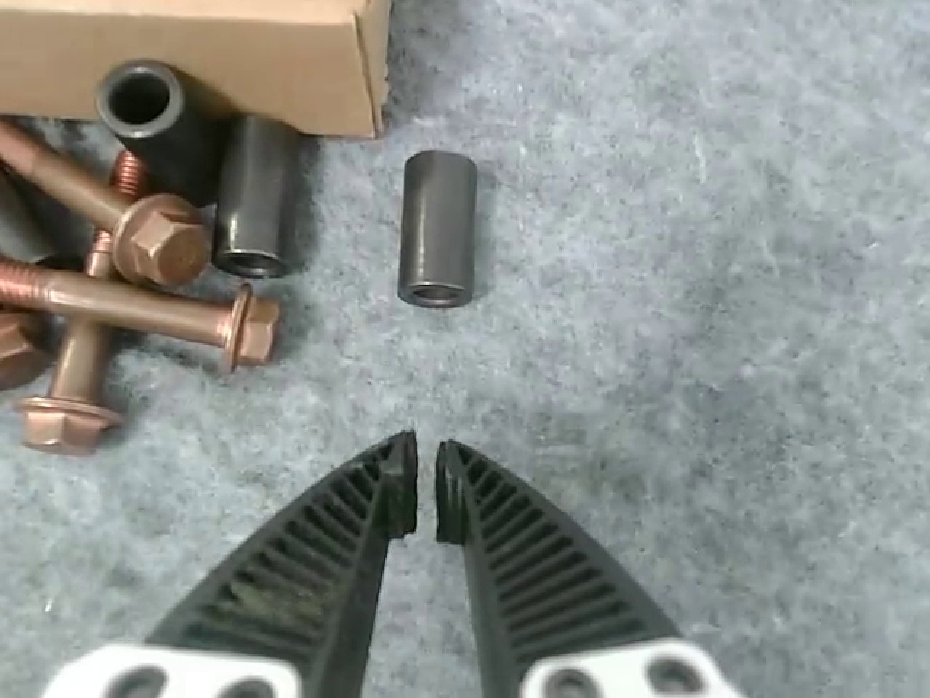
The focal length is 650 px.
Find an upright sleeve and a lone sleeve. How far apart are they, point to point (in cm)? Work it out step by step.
Upright sleeve: at (140, 99), depth: about 14.5 cm
Lone sleeve: at (438, 227), depth: about 15.6 cm
Offset across the image: about 7.0 cm
Depth offset = 15.6 - 14.5 = 1.1 cm
Straight-line distance = sqrt(offset across the image^2 + depth offset^2) = sqrt(7.0^2 + 1.1^2) = 7.1 cm
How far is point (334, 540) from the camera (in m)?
0.10
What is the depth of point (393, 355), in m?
0.16
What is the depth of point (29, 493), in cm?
15.1
